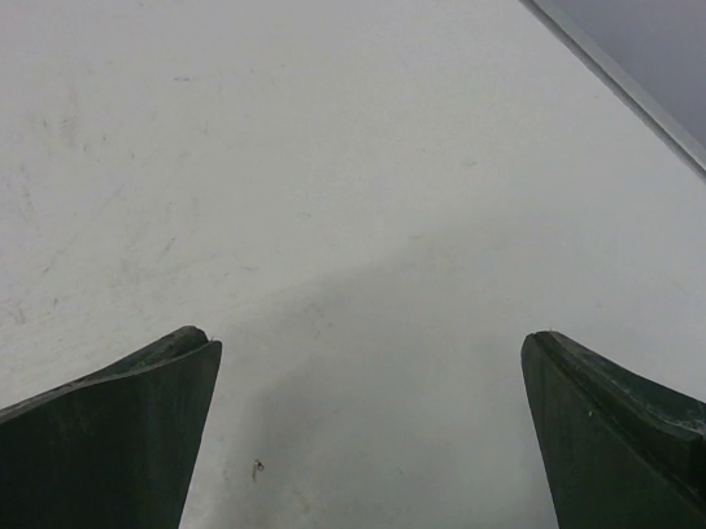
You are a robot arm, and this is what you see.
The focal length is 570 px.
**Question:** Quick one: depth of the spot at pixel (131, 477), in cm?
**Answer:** The depth is 10 cm.

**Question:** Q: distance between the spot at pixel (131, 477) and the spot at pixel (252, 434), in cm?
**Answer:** That's roughly 9 cm.

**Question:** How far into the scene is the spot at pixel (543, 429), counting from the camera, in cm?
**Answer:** 13 cm or so.

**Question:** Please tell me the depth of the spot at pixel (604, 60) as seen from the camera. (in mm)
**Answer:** The camera is 307 mm from the spot at pixel (604, 60).

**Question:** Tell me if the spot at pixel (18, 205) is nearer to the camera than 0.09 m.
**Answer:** no

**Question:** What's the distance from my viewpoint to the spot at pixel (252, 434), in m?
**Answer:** Its depth is about 0.19 m.

